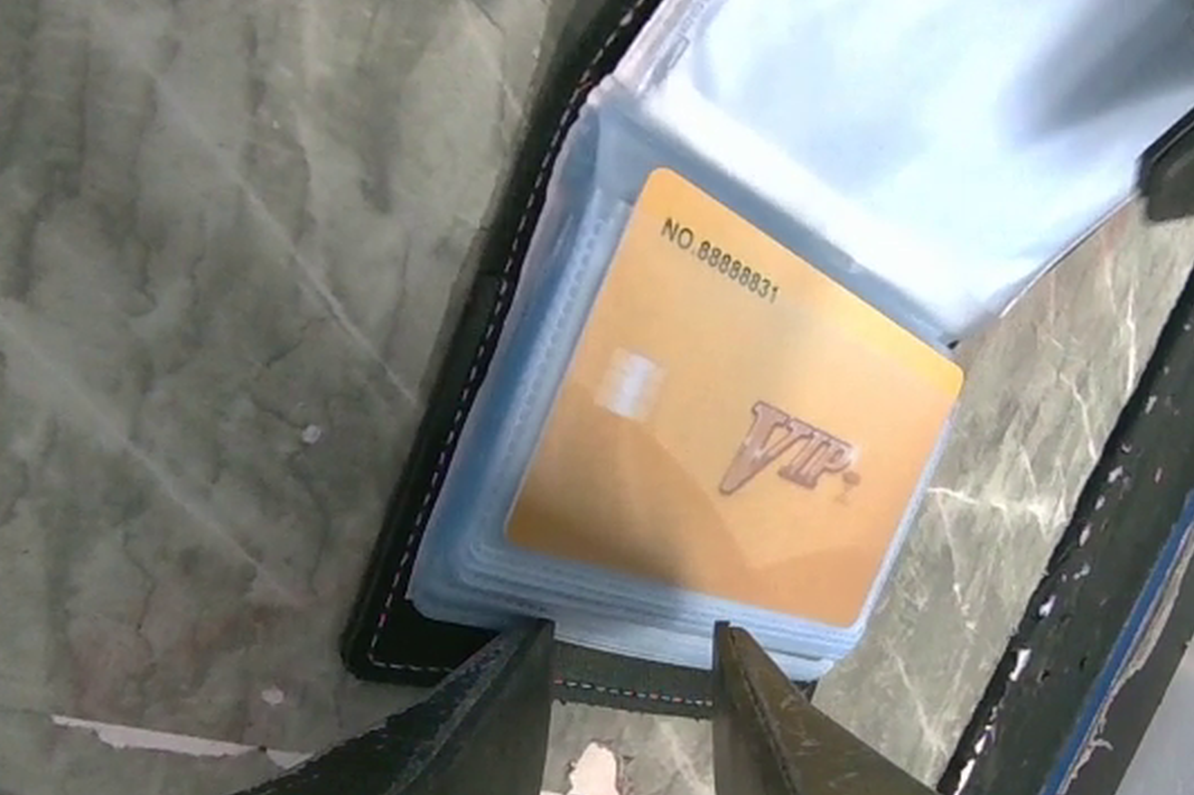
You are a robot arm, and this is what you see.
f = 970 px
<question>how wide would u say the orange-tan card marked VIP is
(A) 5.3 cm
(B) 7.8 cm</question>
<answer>A</answer>
